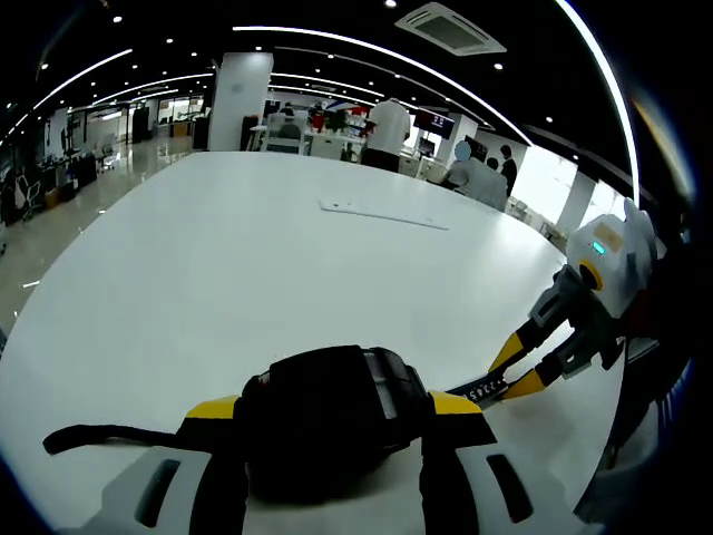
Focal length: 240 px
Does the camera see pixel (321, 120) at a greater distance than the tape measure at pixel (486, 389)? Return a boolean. true
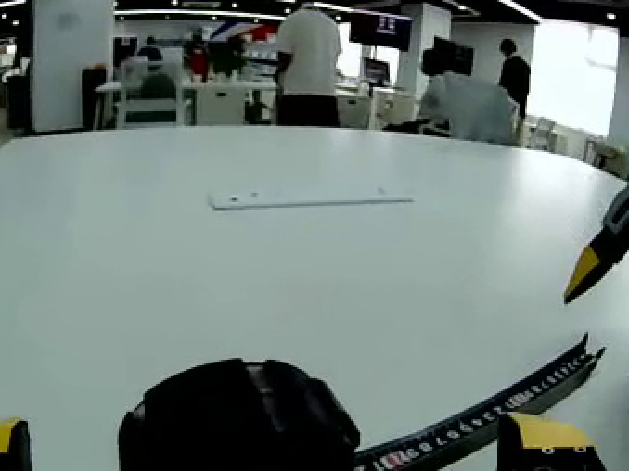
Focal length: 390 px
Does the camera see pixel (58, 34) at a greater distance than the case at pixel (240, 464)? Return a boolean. true
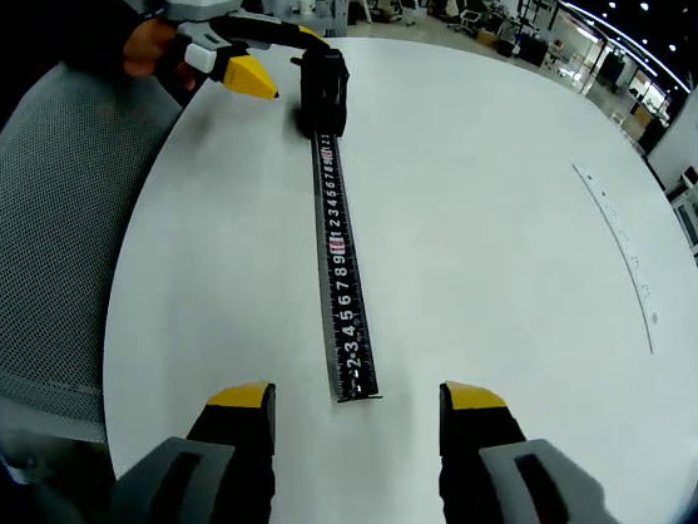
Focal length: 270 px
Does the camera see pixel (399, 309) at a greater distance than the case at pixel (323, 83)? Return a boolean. false
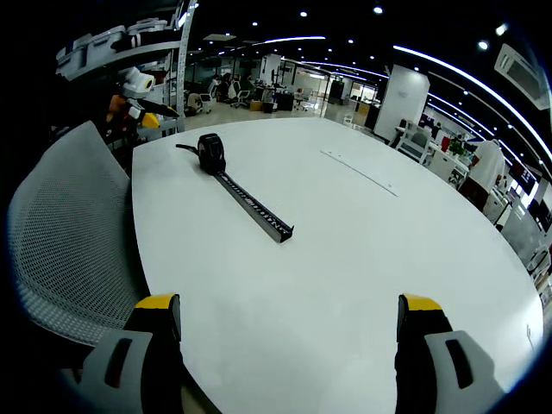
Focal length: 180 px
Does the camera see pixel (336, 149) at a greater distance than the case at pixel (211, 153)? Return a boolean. true
